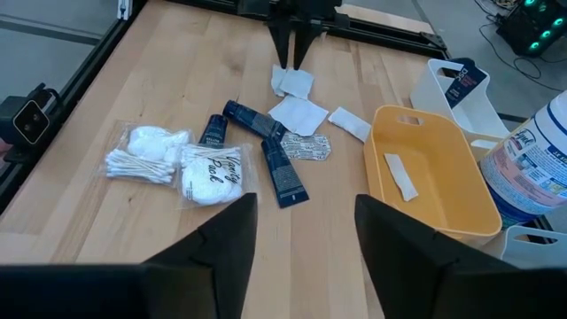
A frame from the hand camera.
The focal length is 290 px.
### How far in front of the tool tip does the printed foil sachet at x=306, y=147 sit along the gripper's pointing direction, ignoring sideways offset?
34.4 cm

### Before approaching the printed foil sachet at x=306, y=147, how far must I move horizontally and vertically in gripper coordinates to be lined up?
right by 2.8 cm / down by 9.2 cm

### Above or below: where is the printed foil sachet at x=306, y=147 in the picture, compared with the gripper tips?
above

